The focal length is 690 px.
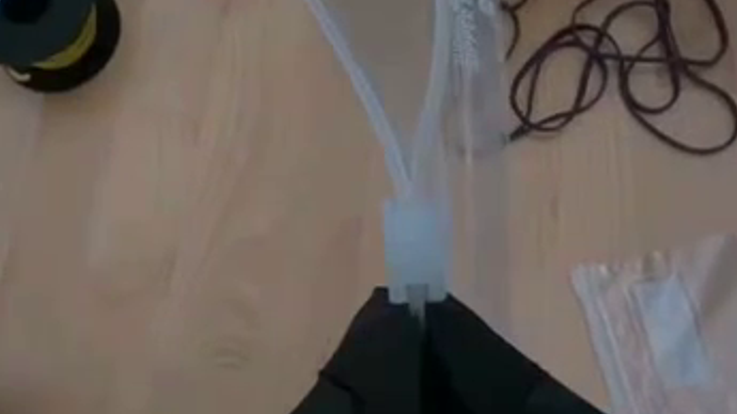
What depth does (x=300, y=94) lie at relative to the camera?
0.337 metres

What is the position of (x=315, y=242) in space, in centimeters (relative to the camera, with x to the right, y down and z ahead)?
(-2.5, 1.6, 31.9)

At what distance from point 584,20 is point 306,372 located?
0.694 ft

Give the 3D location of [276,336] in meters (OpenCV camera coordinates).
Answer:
(-0.041, 0.058, 0.310)

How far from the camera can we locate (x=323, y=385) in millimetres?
72

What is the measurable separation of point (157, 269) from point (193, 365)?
0.158 feet

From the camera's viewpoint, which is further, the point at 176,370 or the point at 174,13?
the point at 174,13

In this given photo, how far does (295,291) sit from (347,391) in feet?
0.808

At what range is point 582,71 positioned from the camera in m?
0.328

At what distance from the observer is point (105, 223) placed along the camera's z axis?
1.084 feet

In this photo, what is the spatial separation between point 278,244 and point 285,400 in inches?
2.74

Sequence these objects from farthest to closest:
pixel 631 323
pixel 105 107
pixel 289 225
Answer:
1. pixel 105 107
2. pixel 289 225
3. pixel 631 323

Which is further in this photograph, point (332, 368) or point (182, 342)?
point (182, 342)

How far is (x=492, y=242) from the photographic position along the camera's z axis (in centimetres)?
31.2

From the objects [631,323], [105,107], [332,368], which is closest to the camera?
[332,368]

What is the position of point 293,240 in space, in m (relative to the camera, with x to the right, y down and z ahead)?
(-0.035, 0.015, 0.320)

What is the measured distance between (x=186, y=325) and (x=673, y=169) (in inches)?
9.11

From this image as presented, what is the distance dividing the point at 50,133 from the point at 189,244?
0.316ft

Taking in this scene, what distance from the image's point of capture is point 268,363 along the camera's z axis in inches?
12.11

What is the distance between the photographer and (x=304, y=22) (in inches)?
13.65

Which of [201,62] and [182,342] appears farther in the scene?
[201,62]

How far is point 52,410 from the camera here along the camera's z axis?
0.311 metres

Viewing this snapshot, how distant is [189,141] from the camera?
1.104 ft
